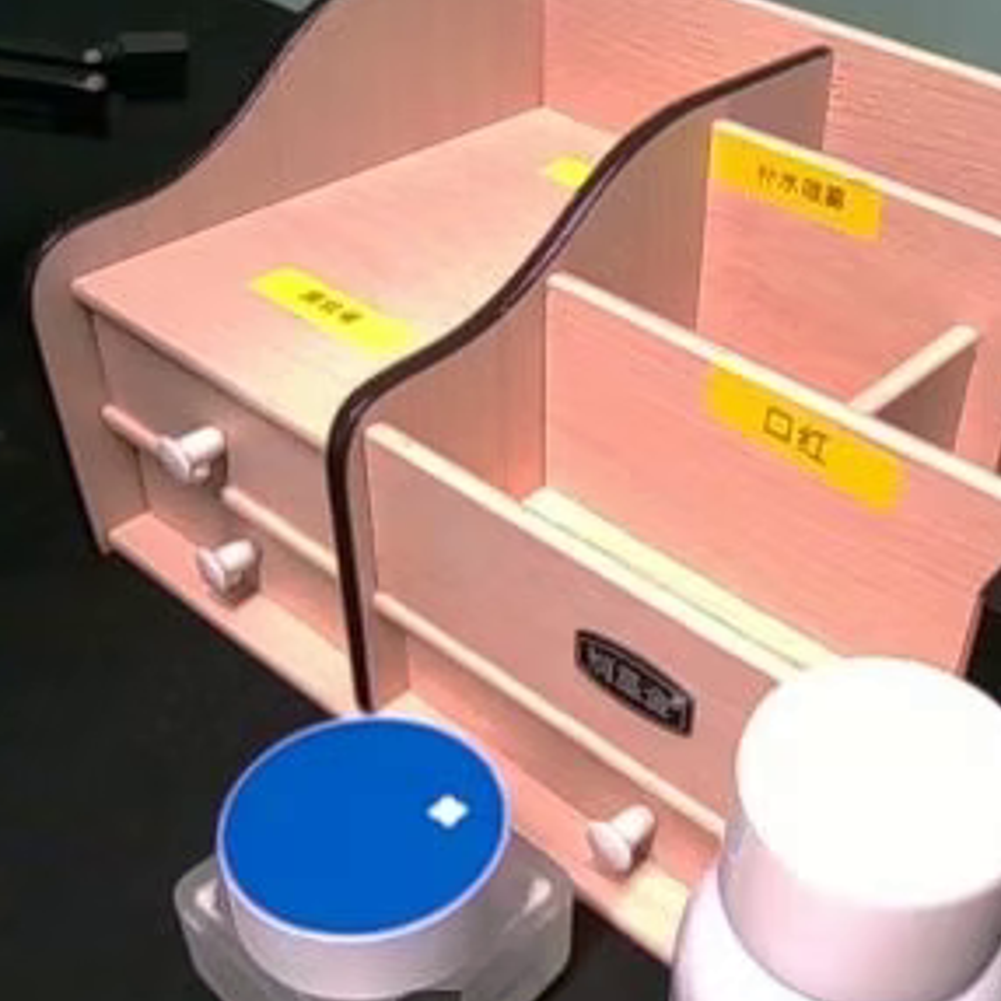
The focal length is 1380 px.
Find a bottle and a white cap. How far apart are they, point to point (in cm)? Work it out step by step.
Bottle: at (845, 957), depth ≈ 15.6 cm
White cap: at (883, 834), depth ≈ 15.2 cm
Gap across the image ≈ 1.5 cm
Depth gap = 15.6 − 15.2 = 0.4 cm
Straight-line distance = √(gap across the image² + depth gap²) = √(1.5² + 0.4²) = 1.6 cm
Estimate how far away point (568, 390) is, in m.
0.330
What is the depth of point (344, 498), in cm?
29.9
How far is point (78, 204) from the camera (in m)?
0.554
